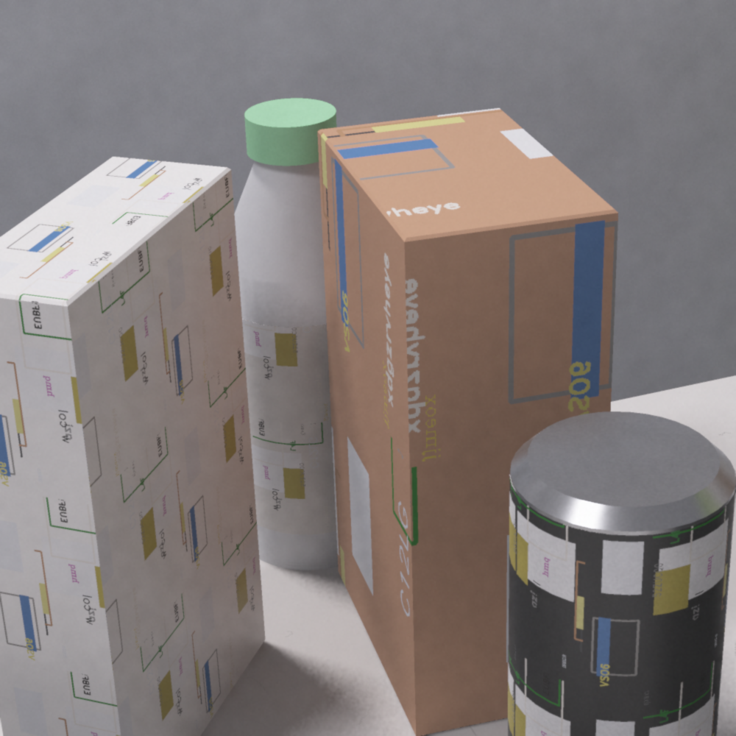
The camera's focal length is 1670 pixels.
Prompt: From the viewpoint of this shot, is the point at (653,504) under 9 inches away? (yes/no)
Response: No.

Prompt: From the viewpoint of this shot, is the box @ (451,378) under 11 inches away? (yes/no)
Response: No.

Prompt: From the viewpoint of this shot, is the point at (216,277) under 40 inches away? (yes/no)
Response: Yes.

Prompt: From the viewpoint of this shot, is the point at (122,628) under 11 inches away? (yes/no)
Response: No.

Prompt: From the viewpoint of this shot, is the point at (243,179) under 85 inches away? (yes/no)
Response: Yes.

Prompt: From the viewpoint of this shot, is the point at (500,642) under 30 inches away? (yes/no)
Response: Yes.

